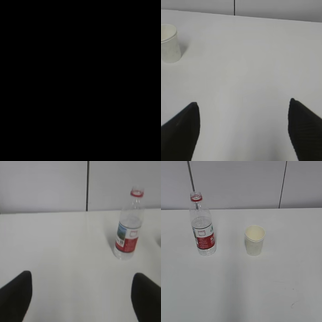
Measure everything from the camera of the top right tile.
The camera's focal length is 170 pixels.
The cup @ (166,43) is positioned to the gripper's left.
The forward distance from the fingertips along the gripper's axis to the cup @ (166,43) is 336 mm.
